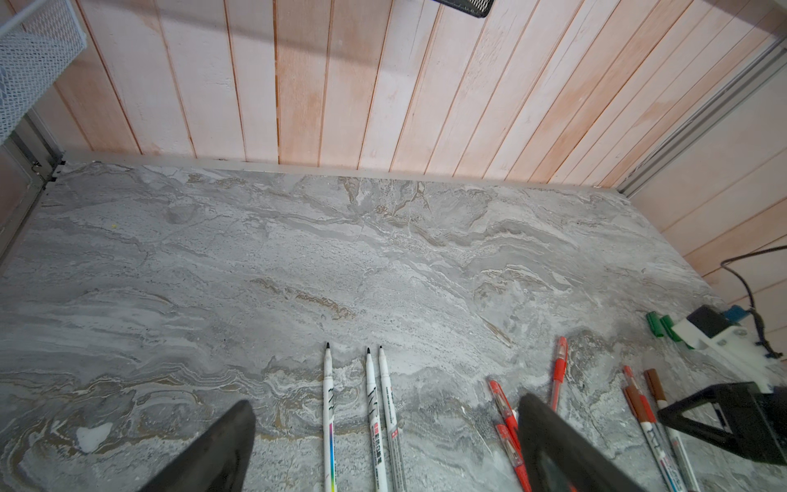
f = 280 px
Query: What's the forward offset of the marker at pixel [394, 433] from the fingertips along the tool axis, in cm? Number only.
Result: 10
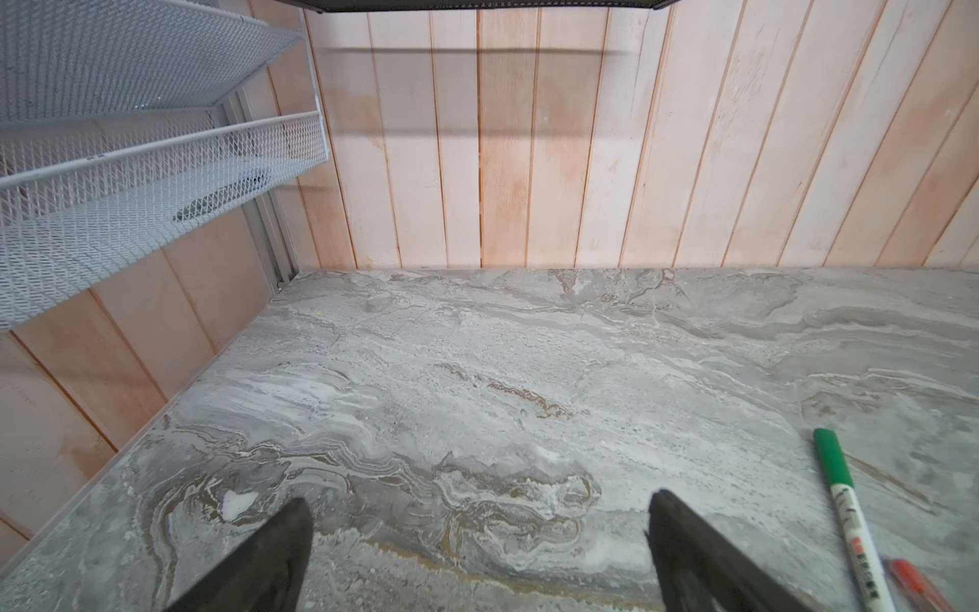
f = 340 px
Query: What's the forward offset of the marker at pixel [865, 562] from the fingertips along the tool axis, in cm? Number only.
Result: 4
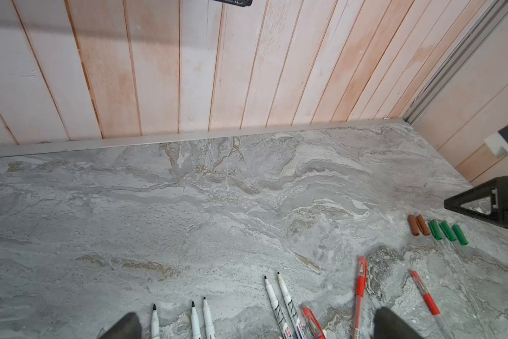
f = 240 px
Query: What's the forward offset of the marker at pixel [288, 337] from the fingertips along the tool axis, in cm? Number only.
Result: 12
